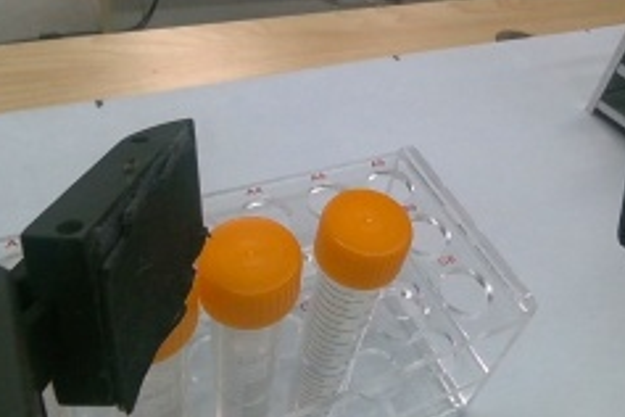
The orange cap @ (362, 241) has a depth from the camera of 0.122 m.
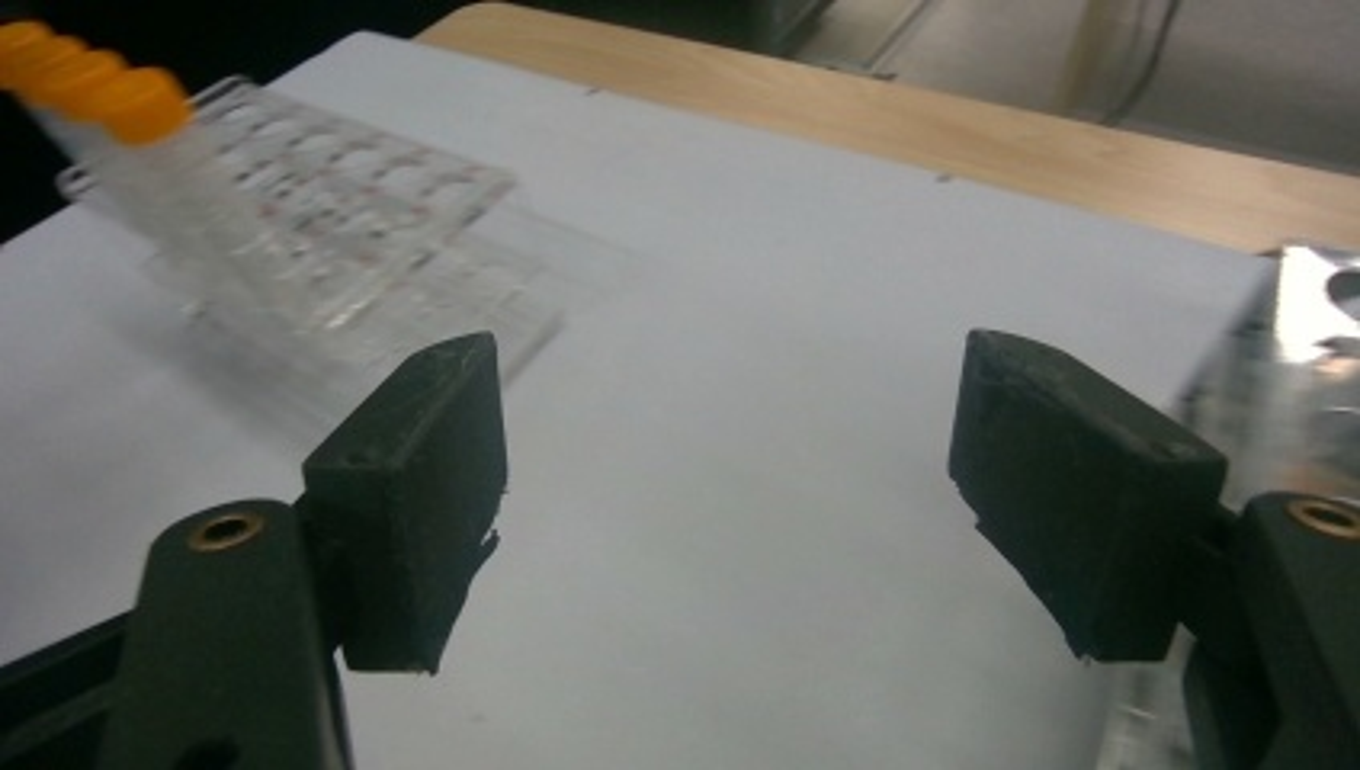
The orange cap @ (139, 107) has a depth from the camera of 0.195 m.
